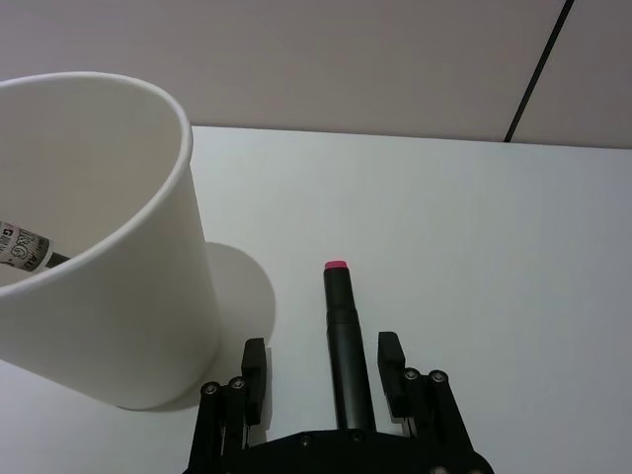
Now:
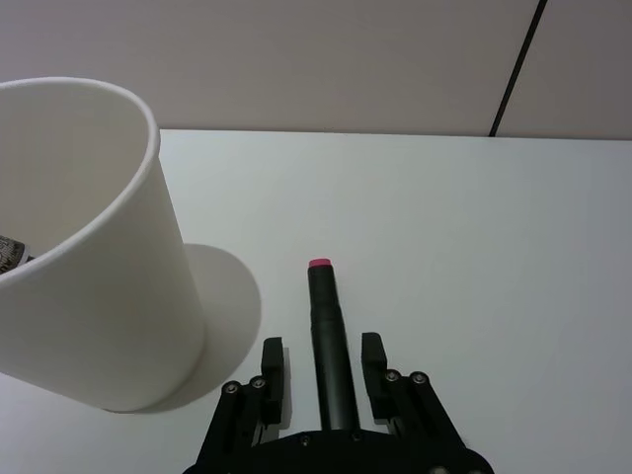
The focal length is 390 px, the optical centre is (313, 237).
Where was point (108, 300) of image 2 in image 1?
[135, 303]
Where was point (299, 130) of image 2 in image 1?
[313, 130]
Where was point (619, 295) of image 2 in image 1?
out of view
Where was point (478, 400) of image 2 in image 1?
[491, 407]
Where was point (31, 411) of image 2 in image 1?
[45, 406]
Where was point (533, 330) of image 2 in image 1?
[547, 338]
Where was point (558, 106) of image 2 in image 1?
[575, 113]
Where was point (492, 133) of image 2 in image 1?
[507, 139]
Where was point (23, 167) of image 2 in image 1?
[46, 163]
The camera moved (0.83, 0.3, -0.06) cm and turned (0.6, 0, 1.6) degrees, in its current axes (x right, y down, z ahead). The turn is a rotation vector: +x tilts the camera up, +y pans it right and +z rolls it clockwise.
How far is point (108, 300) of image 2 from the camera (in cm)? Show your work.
In image 1: (135, 303)
Lens distortion: small
Without the rotation = (135, 303) rotated by (-0.6, 0, -1.6) degrees = (137, 312)
Disparity in x = 137 - 108 = 29 px
Pixels from centre = 137 - 313 = -176 px
Depth = (focal length · move right - pixels from centre · move ahead) / disparity = (390 · 0.83 - (-176) · (-0.06)) / 29 = (323.7 - 10.56) / 29 = 313.14 / 29 = 10.8 cm
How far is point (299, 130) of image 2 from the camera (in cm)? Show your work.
In image 1: (313, 130)
Lens distortion: small
Without the rotation = (313, 130) rotated by (-0.6, 0, -1.6) degrees = (310, 134)
Disparity in x = 310 - 299 = 11 px
Pixels from centre = 310 - 313 = -3 px
Depth = (focal length · move right - pixels from centre · move ahead) / disparity = (390 · 0.83 - (-3) · (-0.06)) / 11 = (323.7 - 0.18) / 11 = 323.52 / 11 = 29.4 cm
